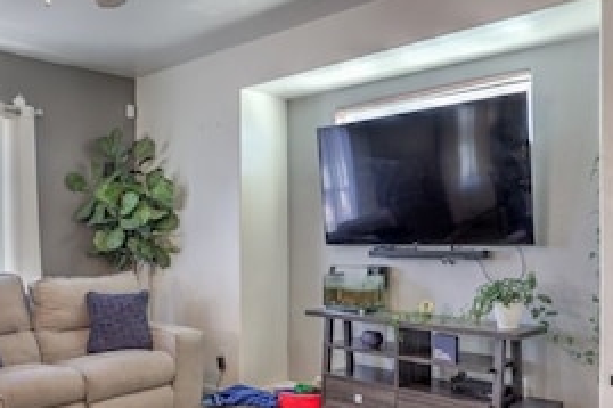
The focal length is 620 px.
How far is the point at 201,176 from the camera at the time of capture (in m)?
4.79

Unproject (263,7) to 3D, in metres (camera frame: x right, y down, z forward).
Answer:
(-0.27, -1.16, 3.85)

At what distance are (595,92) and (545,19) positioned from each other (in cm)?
51

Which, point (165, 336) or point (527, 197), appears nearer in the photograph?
point (527, 197)

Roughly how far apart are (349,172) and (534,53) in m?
1.28

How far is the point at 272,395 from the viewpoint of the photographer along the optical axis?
4206 millimetres

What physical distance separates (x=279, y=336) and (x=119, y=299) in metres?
1.32

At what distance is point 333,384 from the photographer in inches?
151

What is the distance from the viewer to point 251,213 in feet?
14.9

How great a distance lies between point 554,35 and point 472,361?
1821 mm

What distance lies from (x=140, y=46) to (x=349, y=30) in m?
1.62

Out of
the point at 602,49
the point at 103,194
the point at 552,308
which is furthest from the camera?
the point at 103,194

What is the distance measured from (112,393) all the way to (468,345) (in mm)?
2133

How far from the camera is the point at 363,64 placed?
3905 millimetres

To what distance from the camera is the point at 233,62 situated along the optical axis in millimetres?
4582

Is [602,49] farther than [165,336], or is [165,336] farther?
[165,336]

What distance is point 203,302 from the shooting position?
473 cm

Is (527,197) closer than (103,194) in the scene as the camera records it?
Yes

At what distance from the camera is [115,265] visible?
5.17 meters

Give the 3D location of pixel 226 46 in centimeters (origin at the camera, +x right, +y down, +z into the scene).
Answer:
(-59, -111, 458)

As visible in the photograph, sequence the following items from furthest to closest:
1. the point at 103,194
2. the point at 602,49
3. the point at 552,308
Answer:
the point at 103,194 → the point at 552,308 → the point at 602,49

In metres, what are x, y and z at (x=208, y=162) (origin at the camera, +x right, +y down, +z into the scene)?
(-0.75, -0.29, 4.74)

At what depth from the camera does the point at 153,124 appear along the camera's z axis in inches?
207
